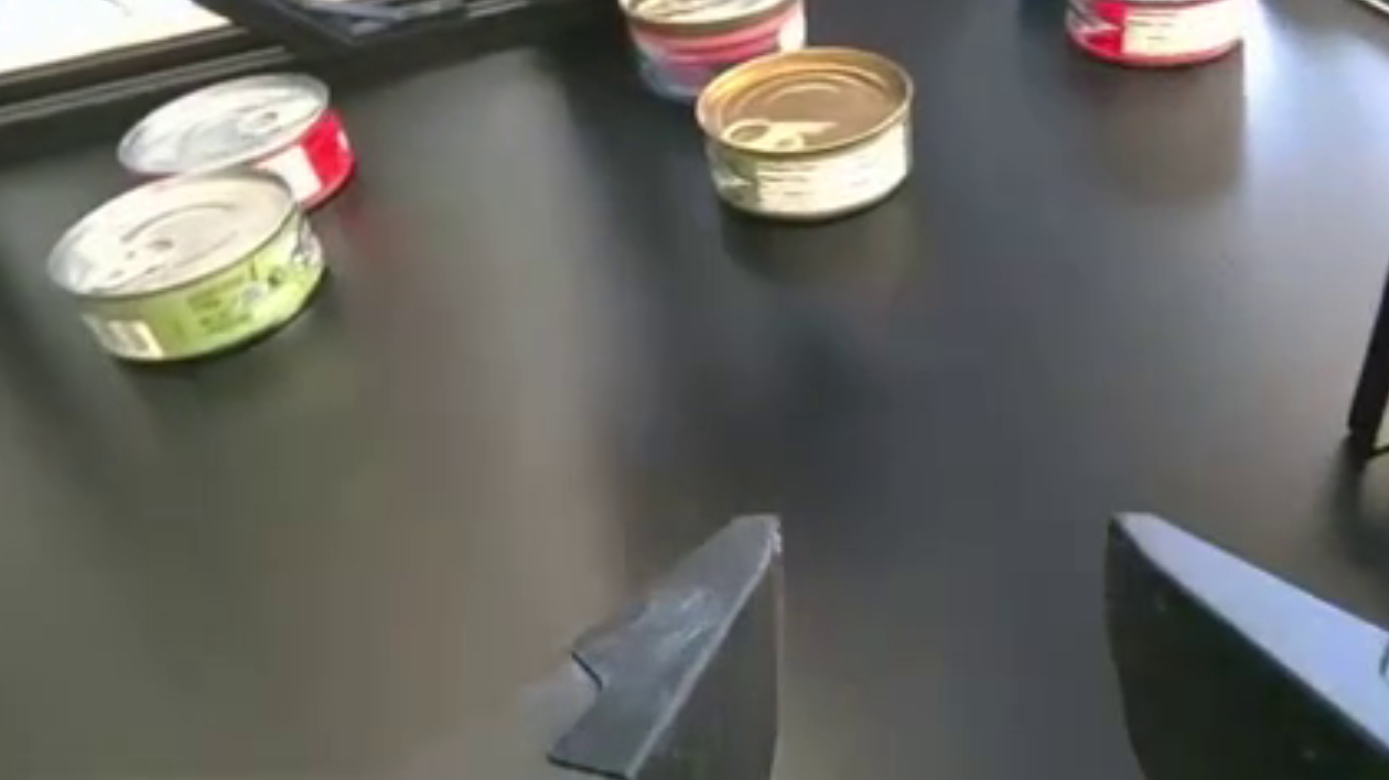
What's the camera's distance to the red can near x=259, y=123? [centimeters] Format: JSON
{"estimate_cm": 46.2}
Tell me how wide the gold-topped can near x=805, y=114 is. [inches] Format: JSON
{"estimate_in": 3.1}
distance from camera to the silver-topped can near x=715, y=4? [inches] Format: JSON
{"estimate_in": 19.4}
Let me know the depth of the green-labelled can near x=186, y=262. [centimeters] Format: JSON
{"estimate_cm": 37.9}
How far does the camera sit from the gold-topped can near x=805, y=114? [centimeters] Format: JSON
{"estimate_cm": 42.8}
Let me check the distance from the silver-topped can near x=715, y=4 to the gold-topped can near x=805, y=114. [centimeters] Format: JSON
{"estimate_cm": 10.2}
